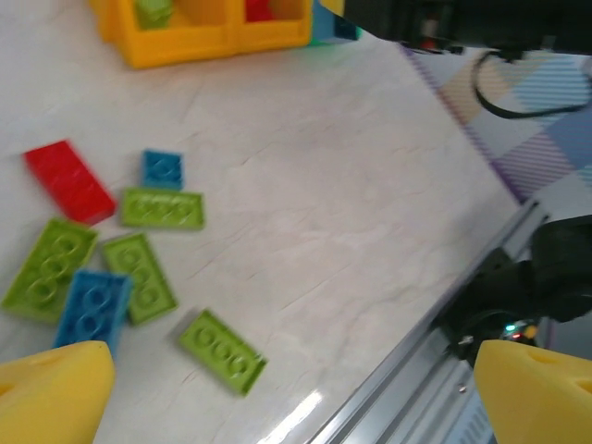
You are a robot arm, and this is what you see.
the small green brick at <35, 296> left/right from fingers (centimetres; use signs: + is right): -15
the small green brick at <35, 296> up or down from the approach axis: down
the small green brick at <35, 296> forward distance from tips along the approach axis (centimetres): 11
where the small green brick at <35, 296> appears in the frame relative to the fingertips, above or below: above
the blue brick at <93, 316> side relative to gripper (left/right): left
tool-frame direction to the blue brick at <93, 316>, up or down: down
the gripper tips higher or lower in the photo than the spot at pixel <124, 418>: higher
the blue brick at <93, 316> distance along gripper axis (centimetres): 11
